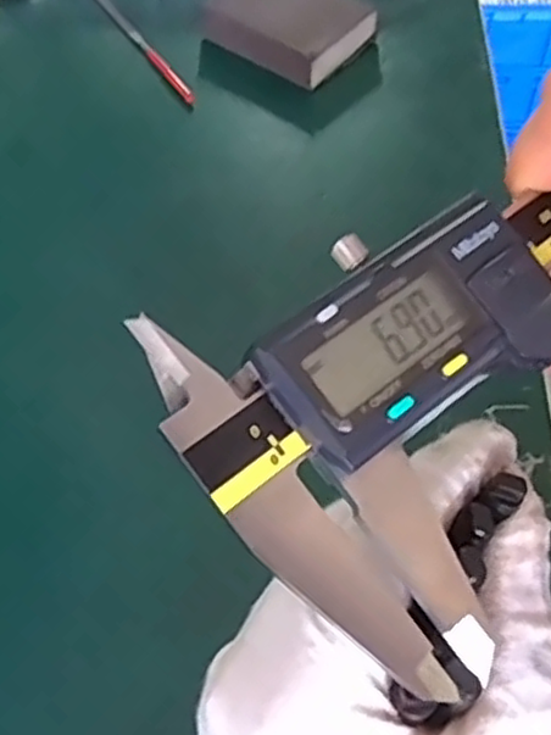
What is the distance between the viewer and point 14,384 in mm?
772

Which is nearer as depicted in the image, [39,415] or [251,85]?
[251,85]

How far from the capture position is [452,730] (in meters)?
0.15

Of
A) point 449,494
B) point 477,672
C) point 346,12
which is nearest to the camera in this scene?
point 477,672

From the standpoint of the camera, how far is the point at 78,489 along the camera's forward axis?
771 millimetres

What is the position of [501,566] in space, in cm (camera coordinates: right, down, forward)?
(4.6, 4.1, 16.8)

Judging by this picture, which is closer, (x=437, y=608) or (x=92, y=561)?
(x=437, y=608)

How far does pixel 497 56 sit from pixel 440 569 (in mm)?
1225

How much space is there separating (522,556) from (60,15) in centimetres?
56.3

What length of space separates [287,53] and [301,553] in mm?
434

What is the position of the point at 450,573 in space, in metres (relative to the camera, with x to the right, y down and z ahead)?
(0.031, 0.037, 0.146)

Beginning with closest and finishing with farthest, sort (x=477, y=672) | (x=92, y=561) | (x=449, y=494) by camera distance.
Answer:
(x=477, y=672)
(x=449, y=494)
(x=92, y=561)

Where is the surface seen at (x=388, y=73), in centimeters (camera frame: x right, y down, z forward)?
(7.2, -18.7, 52.7)

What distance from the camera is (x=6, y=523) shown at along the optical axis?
74.1 cm

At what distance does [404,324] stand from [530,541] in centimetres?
5.6

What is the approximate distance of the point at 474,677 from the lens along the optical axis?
145 mm

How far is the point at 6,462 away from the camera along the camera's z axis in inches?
29.35

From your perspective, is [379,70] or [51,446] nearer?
[379,70]

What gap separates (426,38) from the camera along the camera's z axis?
0.55 m

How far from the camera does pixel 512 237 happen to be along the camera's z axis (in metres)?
0.16

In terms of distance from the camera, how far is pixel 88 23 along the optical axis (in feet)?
2.00

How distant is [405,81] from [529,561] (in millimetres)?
419
